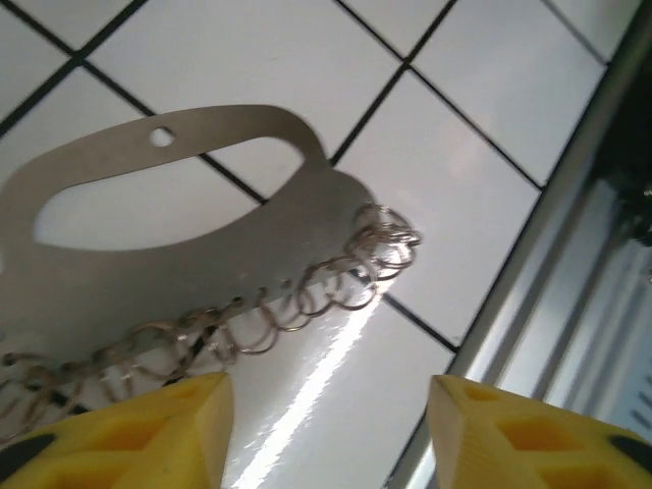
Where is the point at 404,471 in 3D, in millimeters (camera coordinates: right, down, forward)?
(34, 95, 170)

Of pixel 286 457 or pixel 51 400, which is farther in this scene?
pixel 286 457

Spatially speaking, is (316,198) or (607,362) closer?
(316,198)

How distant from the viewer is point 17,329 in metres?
0.135

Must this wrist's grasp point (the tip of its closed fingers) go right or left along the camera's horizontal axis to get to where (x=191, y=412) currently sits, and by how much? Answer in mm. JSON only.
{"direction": "left", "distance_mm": 25}

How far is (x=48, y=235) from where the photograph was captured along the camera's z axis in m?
0.140

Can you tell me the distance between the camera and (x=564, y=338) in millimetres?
209

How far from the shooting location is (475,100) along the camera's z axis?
20.6 cm

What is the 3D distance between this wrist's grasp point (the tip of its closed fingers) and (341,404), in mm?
80

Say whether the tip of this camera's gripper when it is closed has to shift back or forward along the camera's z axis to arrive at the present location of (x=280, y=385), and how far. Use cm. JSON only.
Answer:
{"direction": "forward", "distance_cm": 6.6}

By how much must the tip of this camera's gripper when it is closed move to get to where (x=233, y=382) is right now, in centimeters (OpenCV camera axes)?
(-3.6, 1.8, 6.1)

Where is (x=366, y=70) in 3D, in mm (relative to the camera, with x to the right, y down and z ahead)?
(20, -82, 187)

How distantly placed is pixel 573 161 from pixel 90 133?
0.781 ft

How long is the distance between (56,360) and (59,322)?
13 mm

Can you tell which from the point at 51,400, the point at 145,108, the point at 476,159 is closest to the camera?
the point at 51,400

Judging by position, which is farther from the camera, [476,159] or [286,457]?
[476,159]

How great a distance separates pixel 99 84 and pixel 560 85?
0.235 metres

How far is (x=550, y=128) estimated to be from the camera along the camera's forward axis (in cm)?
22.1

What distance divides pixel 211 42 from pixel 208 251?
0.286ft

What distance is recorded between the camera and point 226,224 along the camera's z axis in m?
0.160

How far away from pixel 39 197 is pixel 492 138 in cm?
20.3

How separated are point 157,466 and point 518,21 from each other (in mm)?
262

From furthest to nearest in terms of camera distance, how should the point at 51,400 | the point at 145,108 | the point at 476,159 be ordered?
the point at 476,159, the point at 145,108, the point at 51,400

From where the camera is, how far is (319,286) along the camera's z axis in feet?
0.552

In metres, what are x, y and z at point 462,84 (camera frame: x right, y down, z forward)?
(0.070, -0.083, 0.204)

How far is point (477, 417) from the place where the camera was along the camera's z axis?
70 millimetres

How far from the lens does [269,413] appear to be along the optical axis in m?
0.157
